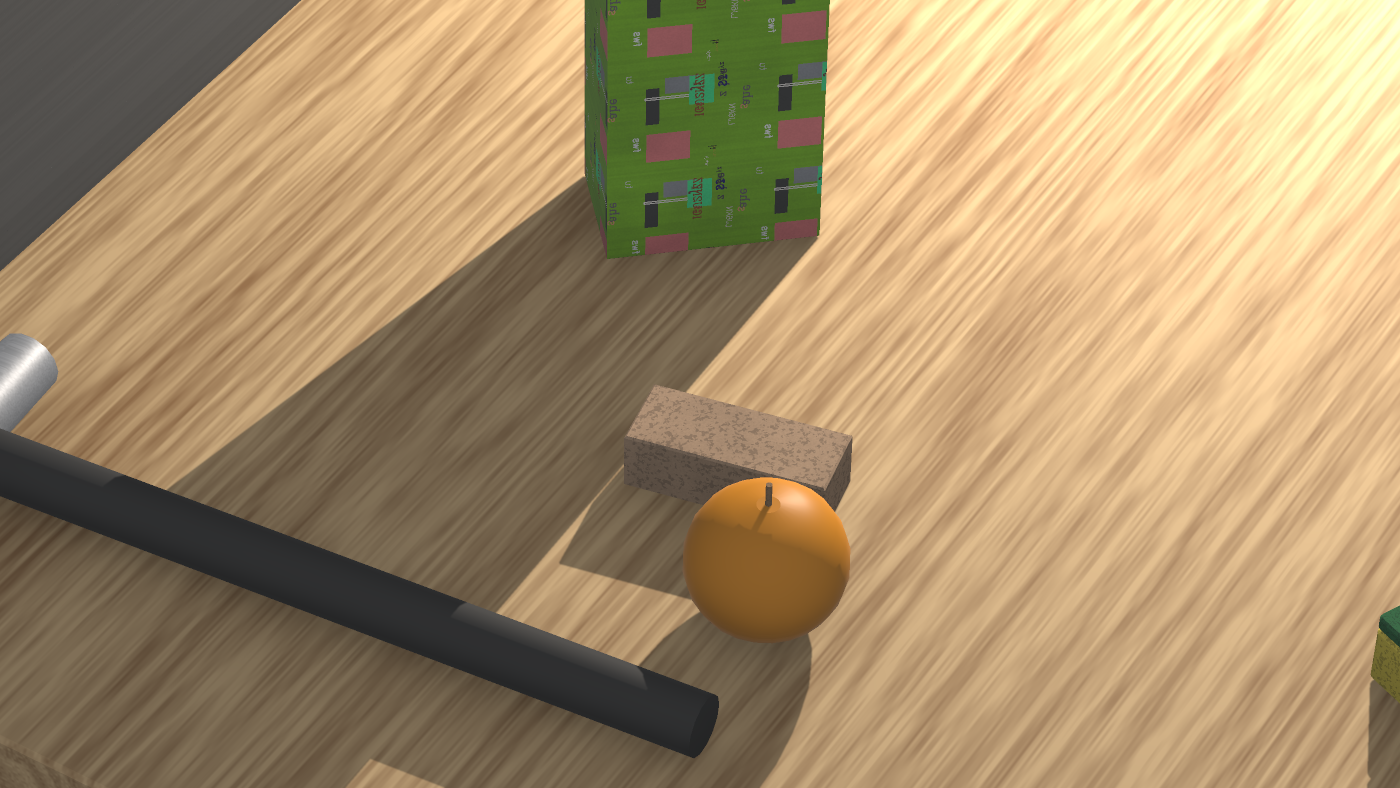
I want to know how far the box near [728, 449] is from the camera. About 1.8 m.
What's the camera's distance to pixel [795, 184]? About 1.9 m.
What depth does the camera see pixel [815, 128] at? It's about 1.8 m away.
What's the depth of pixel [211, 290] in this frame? Looks like 1.9 m.
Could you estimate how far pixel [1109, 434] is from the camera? About 1.8 m.
